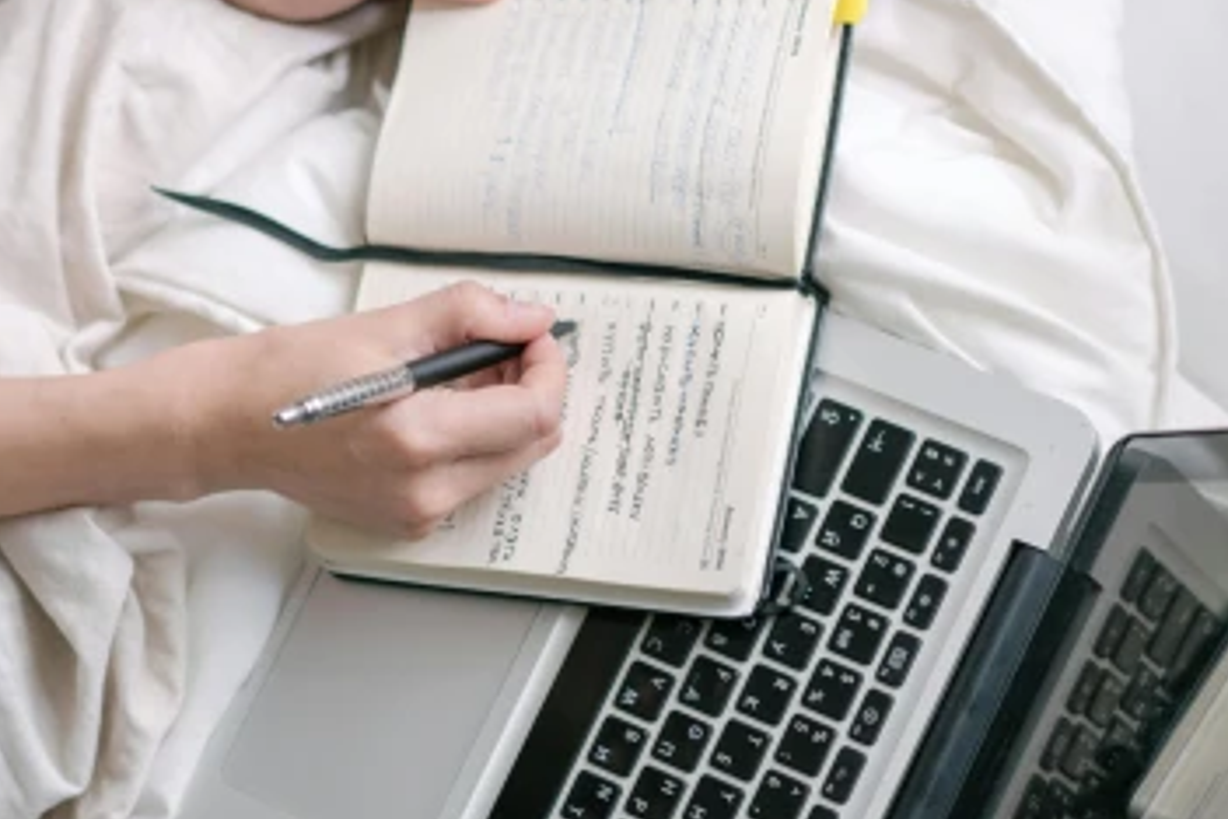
The pen — how wide is it in reality, in millimeters? Digits only.
Answer: 10
Can you tell how far the pen is from the camera, in millimeters? Digits only.
Answer: 967
How far is the notebook page at <631, 439> from where the picture was taken, in millimeters? Digits only.
Answer: 996
What's the distance from my viewpoint to the open notebook, in millimeters? Digits only.
Answer: 1024
